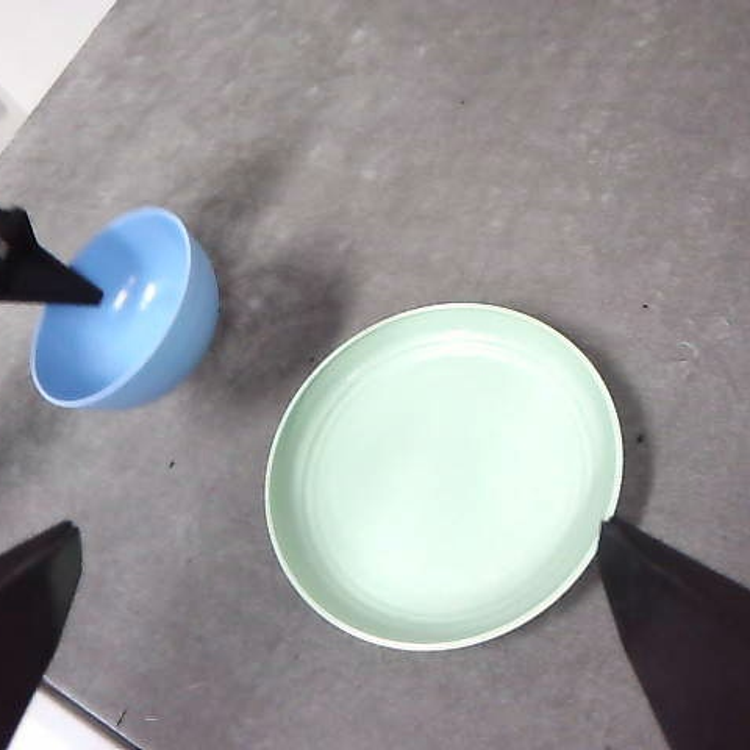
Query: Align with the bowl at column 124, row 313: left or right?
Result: Left.
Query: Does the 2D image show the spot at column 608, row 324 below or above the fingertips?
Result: Above.
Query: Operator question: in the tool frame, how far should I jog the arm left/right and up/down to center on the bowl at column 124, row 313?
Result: Left 15.4 centimetres / down 7.1 centimetres.
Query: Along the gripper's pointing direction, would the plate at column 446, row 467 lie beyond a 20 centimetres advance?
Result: Yes.
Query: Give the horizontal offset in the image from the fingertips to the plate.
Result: Right 6.0 centimetres.
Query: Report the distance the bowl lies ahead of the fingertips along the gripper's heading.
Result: 38.2 centimetres.
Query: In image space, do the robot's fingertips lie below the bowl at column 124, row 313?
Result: Yes.
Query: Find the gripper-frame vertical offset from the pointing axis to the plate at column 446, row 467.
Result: Down 12.2 centimetres.
